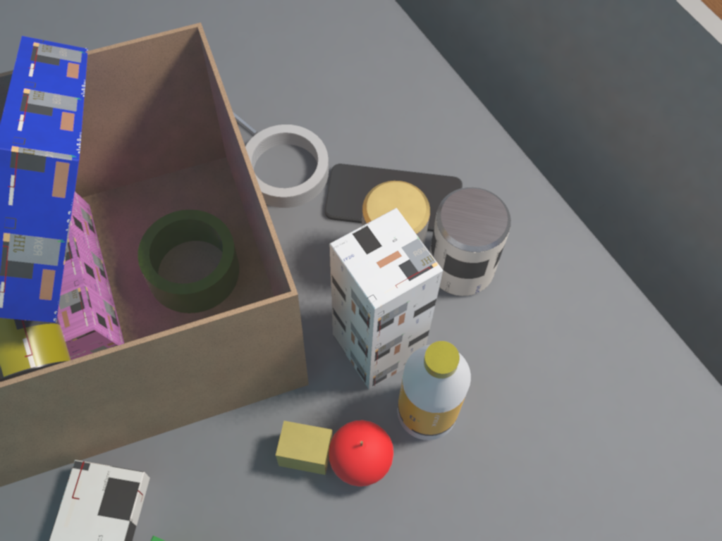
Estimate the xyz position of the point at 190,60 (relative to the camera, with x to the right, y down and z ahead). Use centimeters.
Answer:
(-16.8, -20.6, 84.5)

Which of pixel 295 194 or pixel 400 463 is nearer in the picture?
pixel 400 463

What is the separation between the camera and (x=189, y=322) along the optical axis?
909mm

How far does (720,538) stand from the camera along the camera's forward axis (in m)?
0.821

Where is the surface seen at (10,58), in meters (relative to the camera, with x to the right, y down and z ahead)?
(-0.435, -0.263, 1.067)

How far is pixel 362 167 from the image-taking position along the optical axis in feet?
3.260

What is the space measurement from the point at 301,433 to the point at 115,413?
0.566 ft

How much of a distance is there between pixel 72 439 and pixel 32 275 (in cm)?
18.3

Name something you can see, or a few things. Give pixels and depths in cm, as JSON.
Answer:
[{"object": "box", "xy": [382, 295], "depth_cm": 70.5}]

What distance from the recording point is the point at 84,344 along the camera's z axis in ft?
2.751

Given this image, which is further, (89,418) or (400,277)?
(89,418)

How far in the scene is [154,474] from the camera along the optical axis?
84.0cm

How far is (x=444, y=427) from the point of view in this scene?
0.828 metres

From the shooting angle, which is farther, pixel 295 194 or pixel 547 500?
pixel 295 194

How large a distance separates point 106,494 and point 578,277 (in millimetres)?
536

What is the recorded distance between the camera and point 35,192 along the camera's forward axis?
64.3 cm

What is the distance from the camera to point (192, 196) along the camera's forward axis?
0.978 meters

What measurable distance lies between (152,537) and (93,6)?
0.687m
